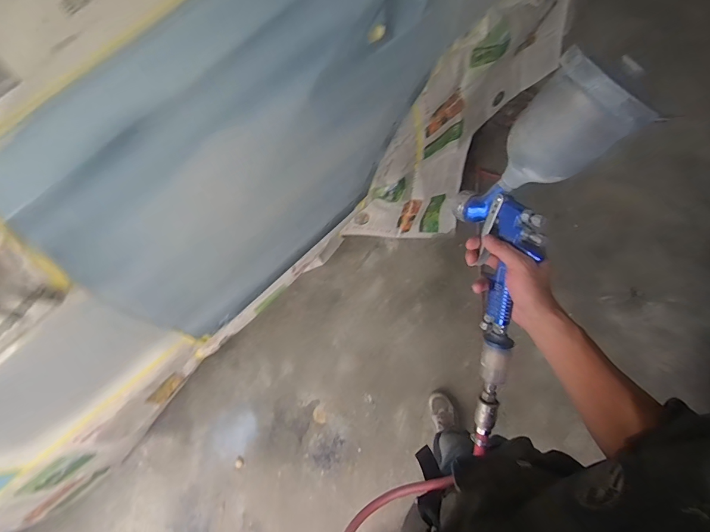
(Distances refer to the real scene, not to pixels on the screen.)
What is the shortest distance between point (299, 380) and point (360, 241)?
66.1cm

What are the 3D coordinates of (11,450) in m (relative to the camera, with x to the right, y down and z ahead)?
(-0.777, 0.418, 0.838)

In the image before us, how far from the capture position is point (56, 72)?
1.765 feet

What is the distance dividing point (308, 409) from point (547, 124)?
53.38 inches

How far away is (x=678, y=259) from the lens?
150.5cm

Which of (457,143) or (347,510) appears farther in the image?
(457,143)

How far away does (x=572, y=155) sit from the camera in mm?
375

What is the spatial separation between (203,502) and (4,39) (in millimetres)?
1483

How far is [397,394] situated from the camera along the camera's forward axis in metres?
1.45

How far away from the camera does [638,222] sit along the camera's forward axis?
1.52 metres

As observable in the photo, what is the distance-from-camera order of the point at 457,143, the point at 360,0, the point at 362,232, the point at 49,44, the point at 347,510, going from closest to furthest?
1. the point at 49,44
2. the point at 360,0
3. the point at 347,510
4. the point at 457,143
5. the point at 362,232

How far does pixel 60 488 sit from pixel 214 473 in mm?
472

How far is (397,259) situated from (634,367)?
1027mm

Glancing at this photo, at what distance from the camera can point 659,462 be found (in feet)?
0.86

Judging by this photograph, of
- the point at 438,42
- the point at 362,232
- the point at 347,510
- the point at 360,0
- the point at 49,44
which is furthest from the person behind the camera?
the point at 362,232

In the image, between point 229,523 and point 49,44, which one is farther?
point 229,523

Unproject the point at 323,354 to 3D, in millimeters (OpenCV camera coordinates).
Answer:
(-134, 373, 1551)

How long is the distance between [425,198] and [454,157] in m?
0.20

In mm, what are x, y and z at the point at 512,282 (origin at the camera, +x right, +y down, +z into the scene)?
(185, 19, 434)

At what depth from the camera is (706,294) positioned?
4.924 feet

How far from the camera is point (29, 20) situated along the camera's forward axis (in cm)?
49.3

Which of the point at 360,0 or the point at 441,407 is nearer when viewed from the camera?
the point at 360,0

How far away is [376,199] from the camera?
56.78 inches
